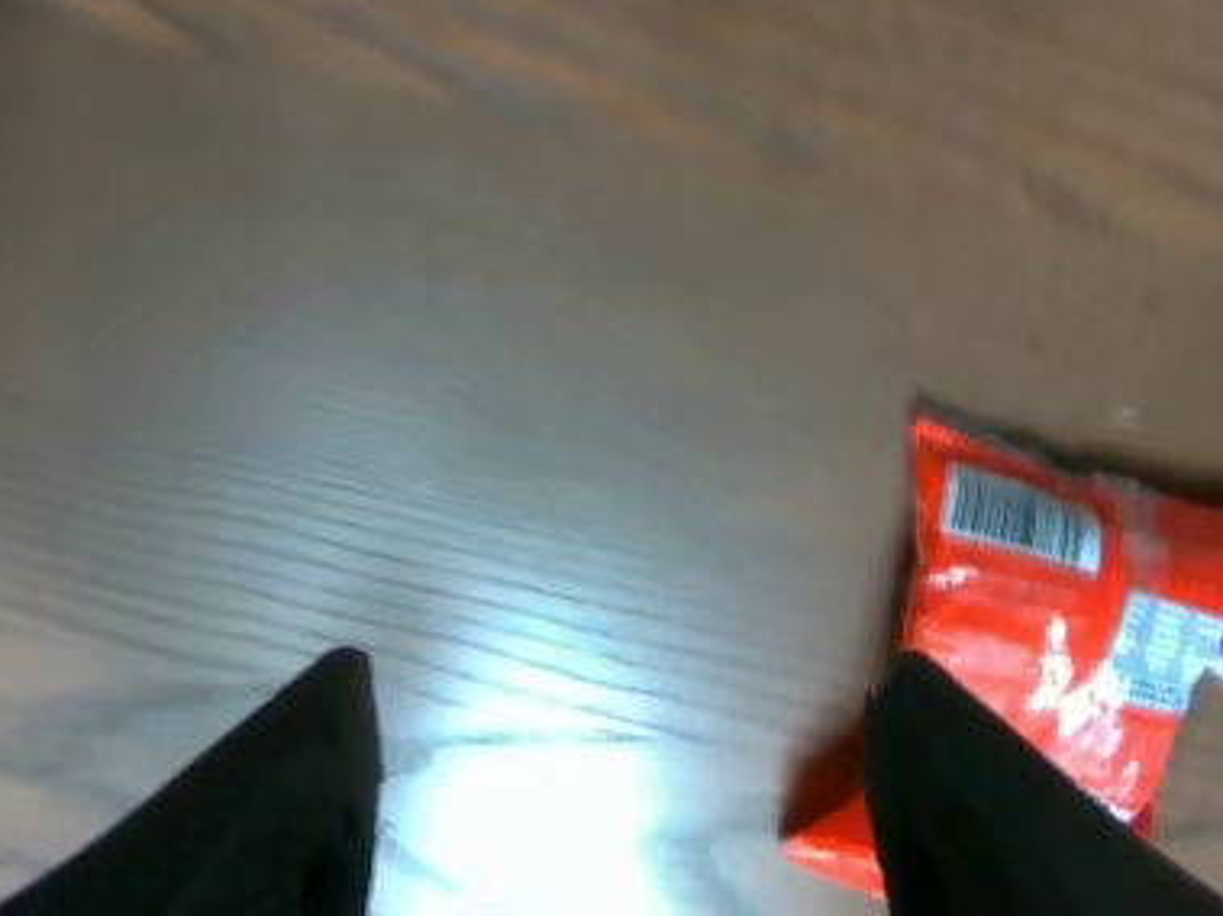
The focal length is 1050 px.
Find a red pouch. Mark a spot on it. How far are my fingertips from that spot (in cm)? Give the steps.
Where the fingertips would meet: pixel (604, 706), depth ≈ 9.5 cm
Red pouch: pixel (1082, 582), depth ≈ 28.6 cm
Ahead = object depth − fingertip depth = 28.6 − 9.5 = 19.1 cm
Right of the fingertips ≈ 12.9 cm
Down from the fingertips ≈ 3.4 cm
Total distance = √(ahead² + right² + down²) = √(19.1² + 12.9² + 3.4²) = 23.3 cm
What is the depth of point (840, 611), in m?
0.33
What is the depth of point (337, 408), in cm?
30.9
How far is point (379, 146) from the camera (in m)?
0.30
